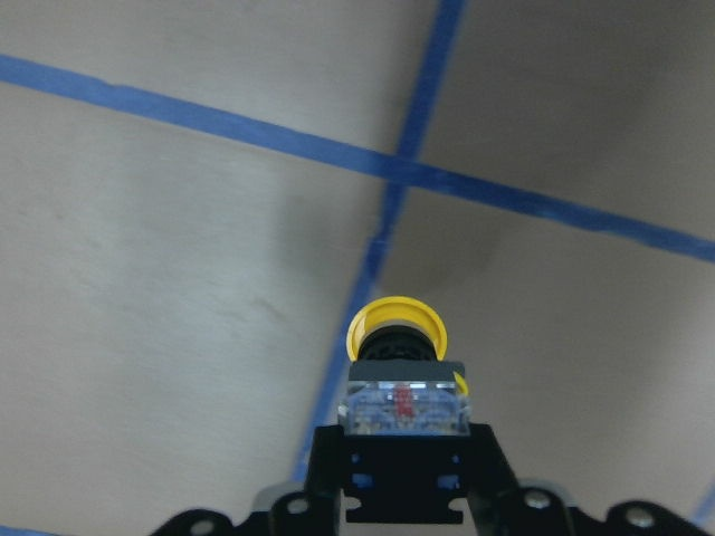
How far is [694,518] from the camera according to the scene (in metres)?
0.31

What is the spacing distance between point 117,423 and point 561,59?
259mm

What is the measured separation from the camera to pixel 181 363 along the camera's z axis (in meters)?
0.24

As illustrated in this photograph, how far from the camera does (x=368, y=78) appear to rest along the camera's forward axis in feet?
0.66

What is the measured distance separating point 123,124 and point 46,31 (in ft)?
0.13

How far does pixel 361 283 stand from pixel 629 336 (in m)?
0.14

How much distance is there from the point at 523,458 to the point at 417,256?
0.13 m

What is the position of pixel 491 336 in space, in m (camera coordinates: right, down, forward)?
(0.063, 0.032, 0.250)

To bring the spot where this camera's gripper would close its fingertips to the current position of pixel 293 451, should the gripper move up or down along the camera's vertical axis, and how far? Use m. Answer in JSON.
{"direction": "down", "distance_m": 0.037}

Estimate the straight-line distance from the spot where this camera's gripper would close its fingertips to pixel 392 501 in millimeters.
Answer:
25

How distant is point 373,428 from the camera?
135 mm

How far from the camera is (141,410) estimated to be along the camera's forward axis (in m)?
0.25

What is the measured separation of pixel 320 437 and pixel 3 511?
22.9cm

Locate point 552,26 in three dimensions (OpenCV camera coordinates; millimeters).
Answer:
(74, -94, 199)

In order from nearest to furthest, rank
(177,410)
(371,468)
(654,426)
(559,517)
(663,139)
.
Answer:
(559,517) < (371,468) < (663,139) < (177,410) < (654,426)

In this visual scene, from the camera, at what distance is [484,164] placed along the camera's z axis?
21.8 centimetres

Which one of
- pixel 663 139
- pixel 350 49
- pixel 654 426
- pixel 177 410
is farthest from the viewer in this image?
pixel 654 426

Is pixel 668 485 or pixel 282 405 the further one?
pixel 668 485

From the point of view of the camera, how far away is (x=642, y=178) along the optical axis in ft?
0.74

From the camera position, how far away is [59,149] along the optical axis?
0.672ft

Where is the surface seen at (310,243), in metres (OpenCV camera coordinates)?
(-0.022, -0.011, 0.226)

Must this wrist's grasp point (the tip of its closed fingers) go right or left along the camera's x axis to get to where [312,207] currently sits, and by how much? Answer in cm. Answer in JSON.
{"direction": "left", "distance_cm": 3.3}

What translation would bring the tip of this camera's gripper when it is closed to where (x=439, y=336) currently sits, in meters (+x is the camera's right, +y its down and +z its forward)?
(0.017, -0.032, 0.035)

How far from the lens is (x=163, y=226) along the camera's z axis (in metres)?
0.22

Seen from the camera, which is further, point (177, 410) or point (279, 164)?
point (177, 410)

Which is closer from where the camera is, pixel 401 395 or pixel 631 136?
pixel 401 395

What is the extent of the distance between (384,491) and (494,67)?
0.16 metres
